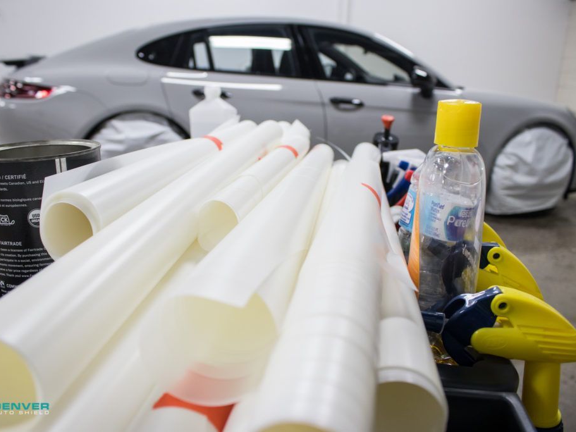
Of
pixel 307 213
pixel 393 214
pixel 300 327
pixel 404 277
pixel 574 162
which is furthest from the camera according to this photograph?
pixel 574 162

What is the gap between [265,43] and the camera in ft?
9.41

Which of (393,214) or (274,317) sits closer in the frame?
(274,317)

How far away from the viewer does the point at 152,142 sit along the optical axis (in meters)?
2.72

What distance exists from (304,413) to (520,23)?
551cm

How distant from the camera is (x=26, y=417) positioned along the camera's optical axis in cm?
35

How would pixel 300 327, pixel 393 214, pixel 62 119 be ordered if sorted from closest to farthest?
pixel 300 327
pixel 393 214
pixel 62 119

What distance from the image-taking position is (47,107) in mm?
2610

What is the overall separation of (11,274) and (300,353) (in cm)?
49

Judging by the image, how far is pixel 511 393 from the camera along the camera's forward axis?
0.51m

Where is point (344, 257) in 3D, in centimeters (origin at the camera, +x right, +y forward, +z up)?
(6, 43, -4)

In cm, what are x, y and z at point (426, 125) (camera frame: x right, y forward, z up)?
(89, 285, 58)

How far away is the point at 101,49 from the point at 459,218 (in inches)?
110

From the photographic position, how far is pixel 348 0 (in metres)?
4.57

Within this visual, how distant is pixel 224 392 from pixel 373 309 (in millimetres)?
146

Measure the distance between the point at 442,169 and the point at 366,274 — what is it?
32cm

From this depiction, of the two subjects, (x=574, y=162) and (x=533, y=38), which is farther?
(x=533, y=38)

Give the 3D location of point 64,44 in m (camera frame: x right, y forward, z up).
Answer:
(-2.45, 4.71, 1.88)

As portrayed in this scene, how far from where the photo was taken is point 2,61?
104 inches

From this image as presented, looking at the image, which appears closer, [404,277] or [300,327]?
[300,327]

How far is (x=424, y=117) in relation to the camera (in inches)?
112

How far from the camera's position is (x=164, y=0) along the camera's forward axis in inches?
179

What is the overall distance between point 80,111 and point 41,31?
2798 millimetres
